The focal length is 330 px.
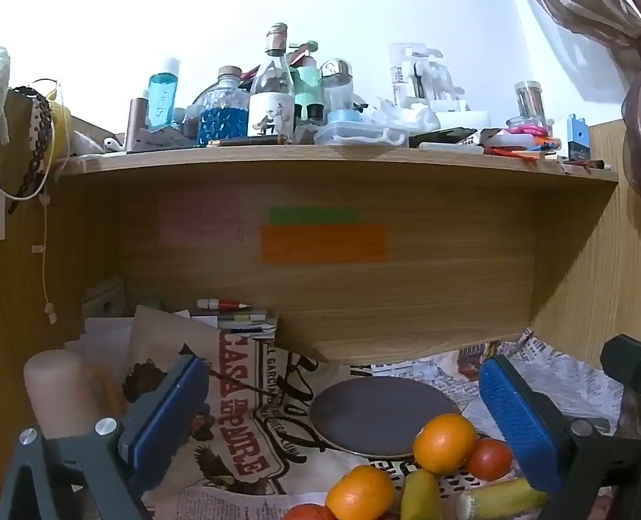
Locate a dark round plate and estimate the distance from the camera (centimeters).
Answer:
[383, 416], 40.2 centimeters

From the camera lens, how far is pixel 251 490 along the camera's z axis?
0.877 ft

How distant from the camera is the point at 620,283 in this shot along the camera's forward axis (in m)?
0.328

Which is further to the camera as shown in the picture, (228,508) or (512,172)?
(512,172)

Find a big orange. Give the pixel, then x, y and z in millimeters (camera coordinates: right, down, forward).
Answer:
[444, 442], at (113, 171, 253)

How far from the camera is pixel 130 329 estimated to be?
1.243ft

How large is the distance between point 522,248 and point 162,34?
2.677 feet

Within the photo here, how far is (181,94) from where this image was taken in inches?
19.04

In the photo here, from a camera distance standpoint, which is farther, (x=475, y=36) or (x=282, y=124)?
(x=475, y=36)

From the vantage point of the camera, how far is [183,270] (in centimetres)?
50.8

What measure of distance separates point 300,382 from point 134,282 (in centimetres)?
32.8

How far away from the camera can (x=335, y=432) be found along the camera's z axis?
1.176 ft

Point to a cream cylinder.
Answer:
(59,394)

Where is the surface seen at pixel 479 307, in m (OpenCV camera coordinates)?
(0.296, 0.089, 0.555)

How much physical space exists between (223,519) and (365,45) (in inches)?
27.58

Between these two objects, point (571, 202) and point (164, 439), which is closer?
point (164, 439)

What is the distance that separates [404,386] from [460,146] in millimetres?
350

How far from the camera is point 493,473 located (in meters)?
0.241

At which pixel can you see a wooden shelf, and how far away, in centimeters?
(344, 162), 30.7 centimeters

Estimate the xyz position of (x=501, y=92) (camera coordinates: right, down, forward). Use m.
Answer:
(0.359, -0.343, 0.521)

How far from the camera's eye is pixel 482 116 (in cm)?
33.1
